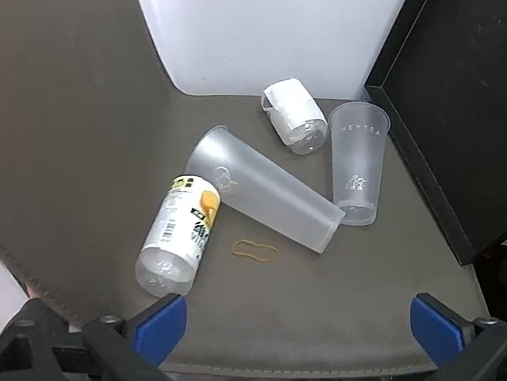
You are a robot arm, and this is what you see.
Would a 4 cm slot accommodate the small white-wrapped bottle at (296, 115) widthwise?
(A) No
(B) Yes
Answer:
(A) No
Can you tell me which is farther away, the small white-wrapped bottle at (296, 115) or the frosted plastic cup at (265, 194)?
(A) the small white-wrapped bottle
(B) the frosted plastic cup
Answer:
(A) the small white-wrapped bottle
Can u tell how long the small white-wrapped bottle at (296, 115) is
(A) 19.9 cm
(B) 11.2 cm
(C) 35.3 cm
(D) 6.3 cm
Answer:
(B) 11.2 cm
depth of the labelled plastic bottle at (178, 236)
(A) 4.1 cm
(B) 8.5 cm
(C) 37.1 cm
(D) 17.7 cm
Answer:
(C) 37.1 cm
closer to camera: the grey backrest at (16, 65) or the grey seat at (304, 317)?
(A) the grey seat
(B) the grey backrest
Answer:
(B) the grey backrest
